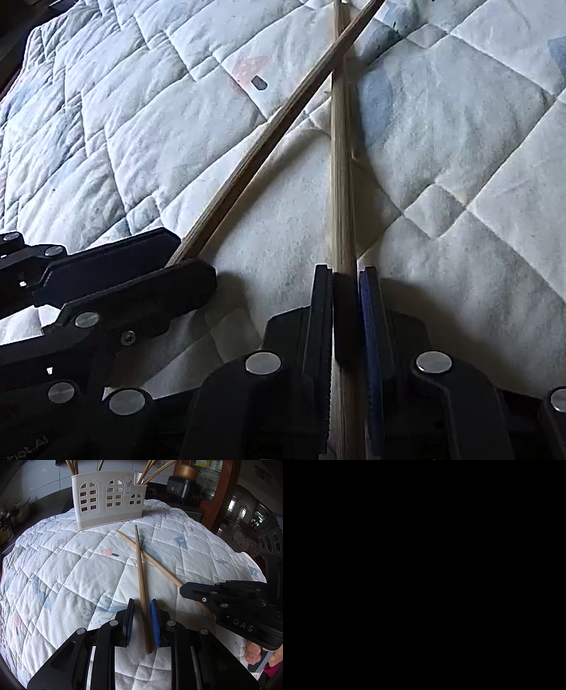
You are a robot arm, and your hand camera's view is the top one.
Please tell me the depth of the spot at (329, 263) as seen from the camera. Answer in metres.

0.14 metres, roughly.

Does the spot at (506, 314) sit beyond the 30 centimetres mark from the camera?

no

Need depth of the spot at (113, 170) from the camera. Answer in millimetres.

It's about 219 millimetres away.

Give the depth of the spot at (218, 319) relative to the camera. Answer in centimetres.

The camera is 15 centimetres from the spot at (218, 319).

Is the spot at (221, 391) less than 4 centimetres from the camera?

no

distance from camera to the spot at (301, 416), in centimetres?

Looks like 8 centimetres.

